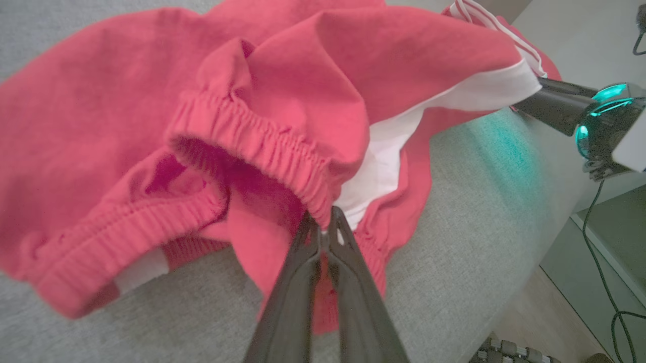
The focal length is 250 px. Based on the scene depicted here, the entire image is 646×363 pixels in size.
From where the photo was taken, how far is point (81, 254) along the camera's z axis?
2.82 inches

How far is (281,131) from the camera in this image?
8.7cm

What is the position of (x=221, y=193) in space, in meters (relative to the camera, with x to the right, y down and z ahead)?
(-0.040, 0.000, 0.097)

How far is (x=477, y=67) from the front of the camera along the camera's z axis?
0.430 ft

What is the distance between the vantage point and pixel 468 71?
133 mm

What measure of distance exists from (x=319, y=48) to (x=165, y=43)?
7.0cm

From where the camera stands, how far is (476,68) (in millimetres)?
132

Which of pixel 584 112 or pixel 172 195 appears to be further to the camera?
pixel 584 112

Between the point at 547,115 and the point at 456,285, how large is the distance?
0.475ft

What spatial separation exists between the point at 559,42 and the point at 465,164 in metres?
0.796

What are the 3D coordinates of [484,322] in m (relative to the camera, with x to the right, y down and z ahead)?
(0.116, 0.093, 0.172)

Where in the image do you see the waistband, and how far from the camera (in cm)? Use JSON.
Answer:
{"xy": [262, 145], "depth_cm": 8.1}

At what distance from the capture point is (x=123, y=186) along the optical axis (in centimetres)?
8.4

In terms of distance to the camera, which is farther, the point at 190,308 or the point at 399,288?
the point at 399,288

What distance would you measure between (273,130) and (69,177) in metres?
0.074

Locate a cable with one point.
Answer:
(598, 264)

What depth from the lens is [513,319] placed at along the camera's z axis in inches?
21.81

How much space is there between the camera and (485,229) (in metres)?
0.199

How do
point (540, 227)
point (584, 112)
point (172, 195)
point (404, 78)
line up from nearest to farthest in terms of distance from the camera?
point (172, 195) < point (404, 78) < point (584, 112) < point (540, 227)
